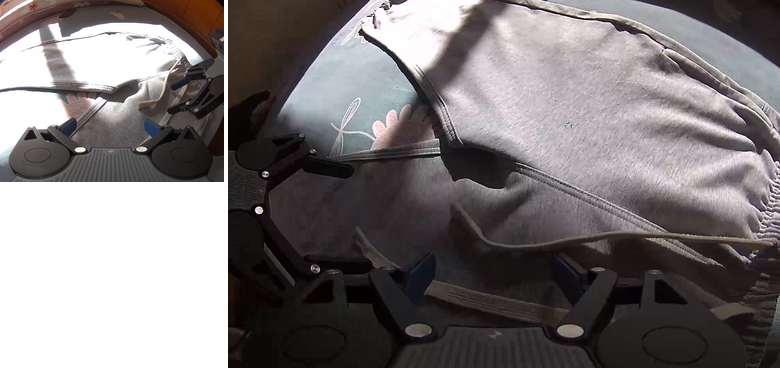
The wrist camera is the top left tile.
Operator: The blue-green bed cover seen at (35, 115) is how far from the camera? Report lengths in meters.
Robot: 0.186 m or so.
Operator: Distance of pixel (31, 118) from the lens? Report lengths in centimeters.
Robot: Roughly 18.1 cm.
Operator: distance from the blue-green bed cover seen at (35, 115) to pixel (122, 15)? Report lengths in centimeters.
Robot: Roughly 64.3 cm.
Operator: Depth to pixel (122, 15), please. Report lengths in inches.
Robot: Around 19.4 in.
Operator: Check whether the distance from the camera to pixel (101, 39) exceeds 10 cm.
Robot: yep
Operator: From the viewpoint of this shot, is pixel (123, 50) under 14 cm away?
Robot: nope
